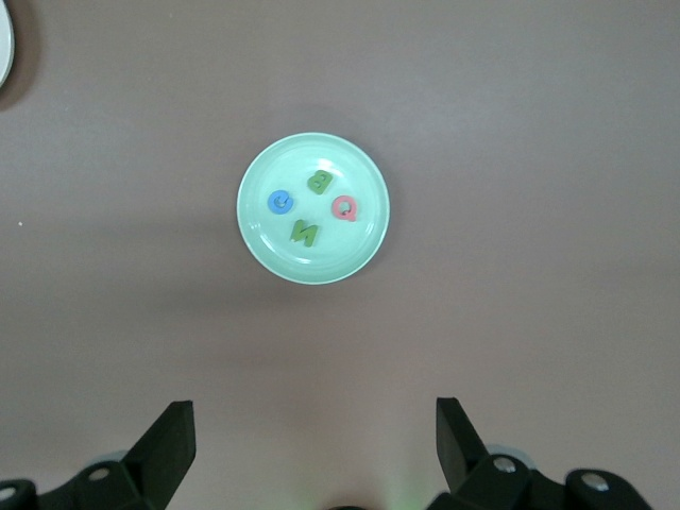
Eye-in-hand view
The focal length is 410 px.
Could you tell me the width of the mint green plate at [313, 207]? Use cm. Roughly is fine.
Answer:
~20 centimeters
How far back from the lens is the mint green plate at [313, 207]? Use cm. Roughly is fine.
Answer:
~56 centimeters
